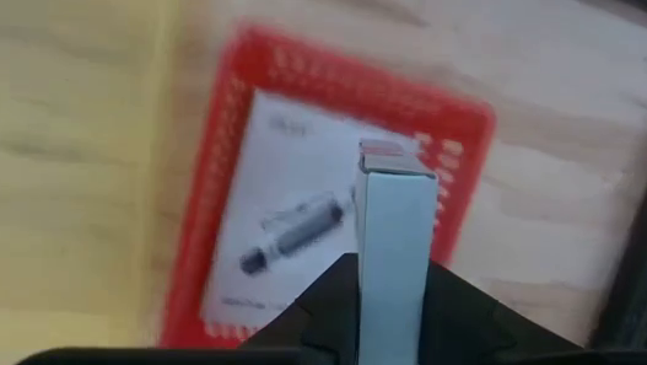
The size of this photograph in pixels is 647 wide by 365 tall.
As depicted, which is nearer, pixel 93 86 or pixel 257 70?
pixel 257 70

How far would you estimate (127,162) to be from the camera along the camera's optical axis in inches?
7.71

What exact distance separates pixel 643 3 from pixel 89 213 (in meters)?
0.323

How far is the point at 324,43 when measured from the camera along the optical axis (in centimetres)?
20.4

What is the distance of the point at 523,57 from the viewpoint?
22.6 centimetres

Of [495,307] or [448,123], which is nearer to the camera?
[495,307]

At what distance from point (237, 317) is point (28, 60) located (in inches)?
5.68

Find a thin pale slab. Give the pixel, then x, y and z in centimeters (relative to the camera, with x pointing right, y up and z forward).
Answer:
(394,241), at (1.4, -1.2, 7.8)

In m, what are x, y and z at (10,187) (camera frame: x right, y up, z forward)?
(-0.142, -0.002, 0.189)

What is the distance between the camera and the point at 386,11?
20.6 cm

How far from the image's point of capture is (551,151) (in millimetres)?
244

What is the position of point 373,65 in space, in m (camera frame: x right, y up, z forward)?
(0.027, 0.061, 0.212)

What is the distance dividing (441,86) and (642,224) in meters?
0.184

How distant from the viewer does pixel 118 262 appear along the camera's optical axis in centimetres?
20.6

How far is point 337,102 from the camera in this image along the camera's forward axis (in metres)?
0.172

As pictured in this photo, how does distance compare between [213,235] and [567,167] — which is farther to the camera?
[567,167]

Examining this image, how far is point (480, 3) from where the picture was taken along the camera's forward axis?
0.215 meters

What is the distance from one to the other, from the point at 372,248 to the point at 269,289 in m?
0.120
